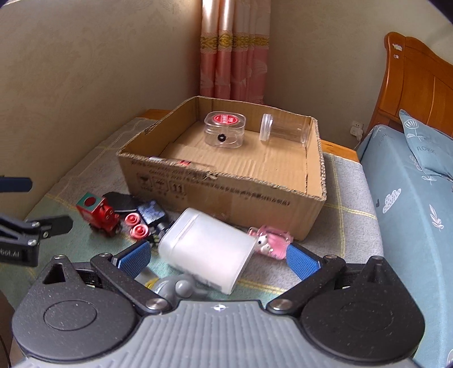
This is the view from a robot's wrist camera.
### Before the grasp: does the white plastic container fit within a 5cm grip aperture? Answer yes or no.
no

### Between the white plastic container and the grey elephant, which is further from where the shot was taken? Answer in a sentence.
The white plastic container, it's more distant.

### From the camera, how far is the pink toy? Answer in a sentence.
The camera is 22.3cm from the pink toy.

